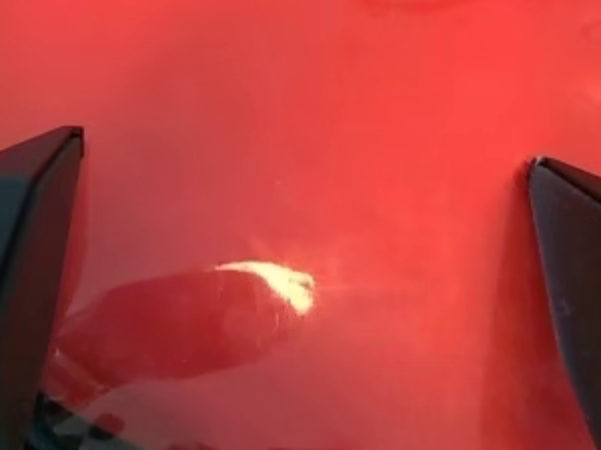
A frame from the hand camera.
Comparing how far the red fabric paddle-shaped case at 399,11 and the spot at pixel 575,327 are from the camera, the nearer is the spot at pixel 575,327.
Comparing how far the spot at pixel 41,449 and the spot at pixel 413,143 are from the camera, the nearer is the spot at pixel 41,449.
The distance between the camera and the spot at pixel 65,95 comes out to 13 cm.
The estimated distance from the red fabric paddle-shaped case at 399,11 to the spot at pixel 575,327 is 6 cm.
